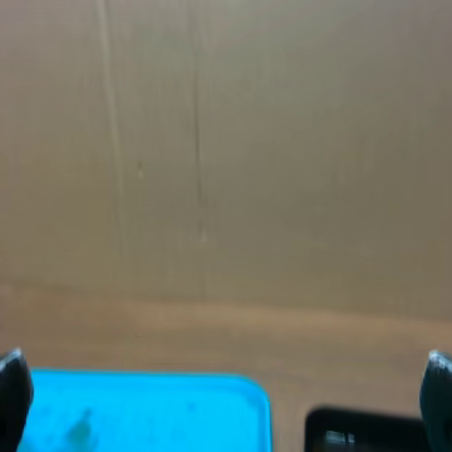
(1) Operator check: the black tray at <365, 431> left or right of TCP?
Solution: Right, as far as I can tell.
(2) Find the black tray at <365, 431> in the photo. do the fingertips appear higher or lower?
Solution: In the photo, the fingertips appear higher than the black tray at <365, 431>.
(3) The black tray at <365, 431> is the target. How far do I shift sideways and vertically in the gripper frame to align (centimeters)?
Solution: Move the gripper 15.2 centimeters to the right and 31.3 centimeters down.
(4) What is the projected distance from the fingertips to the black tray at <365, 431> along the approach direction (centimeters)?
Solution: Around 23.4 centimeters to go.
